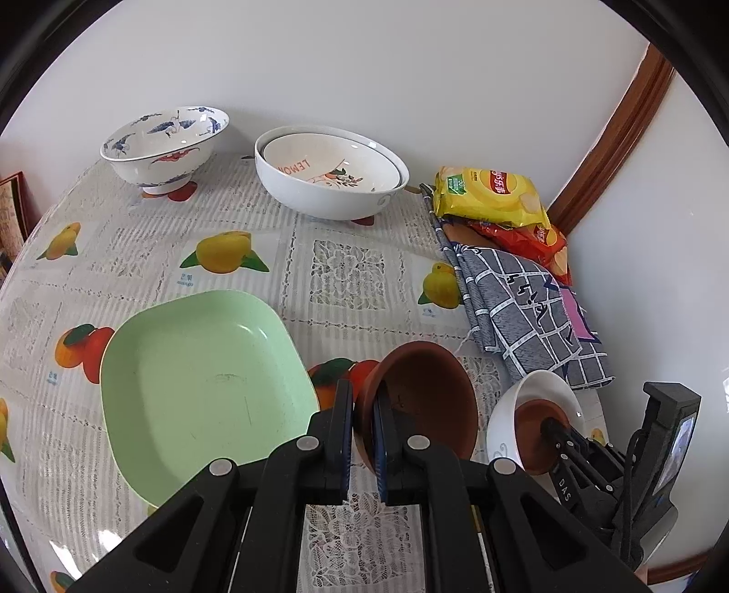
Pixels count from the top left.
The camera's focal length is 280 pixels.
Checking point (216, 359) against point (485, 397), the farther from the camera turns out to be point (485, 397).
The Euclidean distance from point (485, 397) to point (311, 335) measures 183 mm.
The 3D distance between point (336, 427) and point (318, 226) comes to 276 mm.
Seen from the camera, point (429, 352) lies at a depth of 125 mm.
The distance from the camera to point (311, 335) exceeds that to point (336, 427) by 155 mm.
In camera coordinates, point (318, 226) has a depth of 317 mm.
The range from the camera to point (462, 302) is 325 mm.
